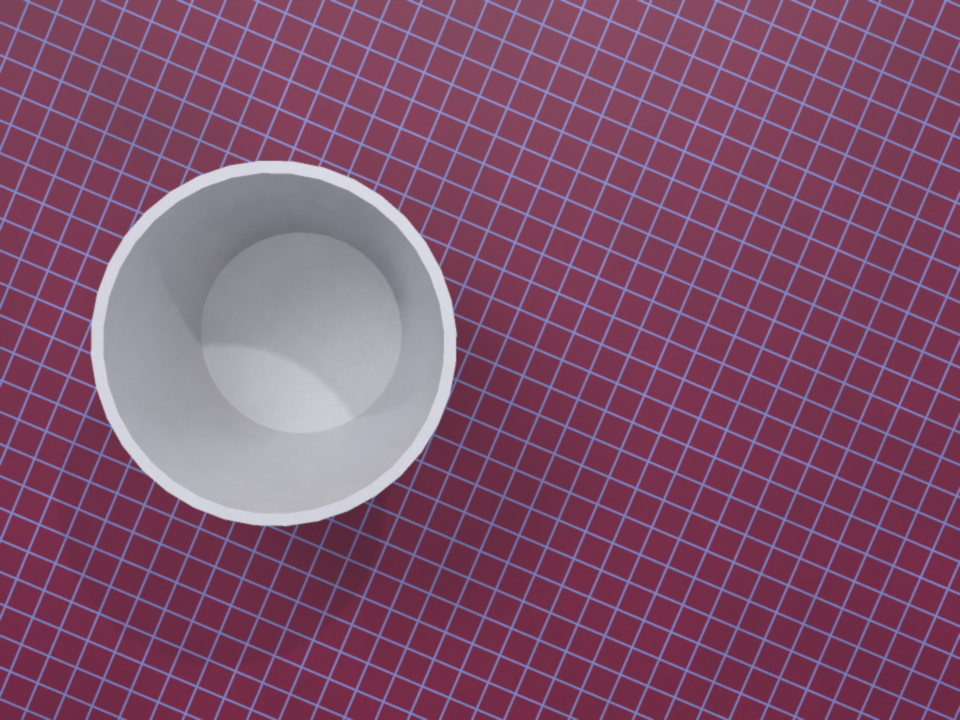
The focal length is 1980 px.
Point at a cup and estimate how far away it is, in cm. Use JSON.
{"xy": [273, 343], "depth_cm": 56.0}
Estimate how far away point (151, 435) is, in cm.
49.8
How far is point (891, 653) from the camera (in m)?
0.568
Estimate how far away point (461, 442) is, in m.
0.565
